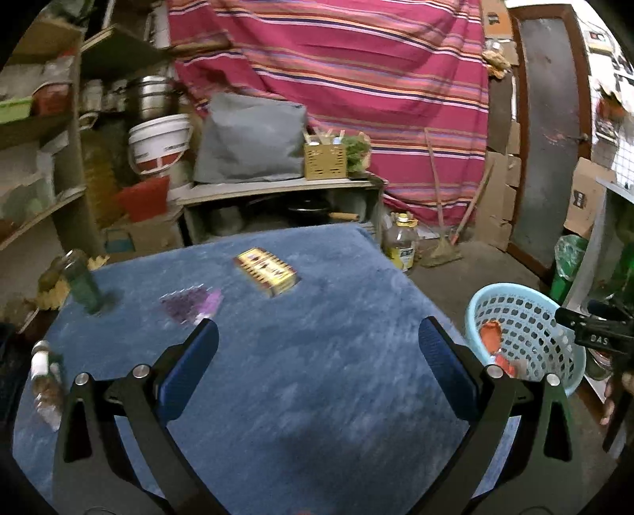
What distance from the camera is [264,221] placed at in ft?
3.377

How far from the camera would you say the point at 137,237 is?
2.198ft

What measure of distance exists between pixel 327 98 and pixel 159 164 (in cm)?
81.8

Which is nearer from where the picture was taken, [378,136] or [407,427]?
[407,427]

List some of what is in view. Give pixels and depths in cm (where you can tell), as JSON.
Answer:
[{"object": "shelf", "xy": [277, 186], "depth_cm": 80.4}, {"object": "yellow box", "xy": [266, 271], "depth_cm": 39.6}, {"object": "small bottle", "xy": [43, 380]}, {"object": "blue cloth-covered table", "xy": [277, 376], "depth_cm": 24.2}, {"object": "purple wrapper", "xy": [190, 305], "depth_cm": 34.4}, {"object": "striped cloth", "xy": [357, 79], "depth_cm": 98.8}]

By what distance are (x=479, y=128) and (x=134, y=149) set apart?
1924 mm

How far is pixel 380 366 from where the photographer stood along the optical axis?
0.245m

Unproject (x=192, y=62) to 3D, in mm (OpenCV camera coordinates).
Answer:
(-616, -943, 820)

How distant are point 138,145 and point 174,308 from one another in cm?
85.5

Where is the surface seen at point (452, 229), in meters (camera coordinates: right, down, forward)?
(0.915, -0.158, 1.474)

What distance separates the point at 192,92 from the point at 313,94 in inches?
23.69

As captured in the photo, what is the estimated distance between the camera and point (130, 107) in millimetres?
674

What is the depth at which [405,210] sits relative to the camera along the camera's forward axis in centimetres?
137.8

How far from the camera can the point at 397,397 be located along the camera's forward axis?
20.7 centimetres

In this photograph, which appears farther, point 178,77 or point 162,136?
point 178,77

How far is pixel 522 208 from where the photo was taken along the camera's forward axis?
1.197 m

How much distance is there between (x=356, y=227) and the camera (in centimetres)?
60.2

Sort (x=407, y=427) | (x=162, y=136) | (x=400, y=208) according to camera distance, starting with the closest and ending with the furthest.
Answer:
(x=407, y=427), (x=162, y=136), (x=400, y=208)
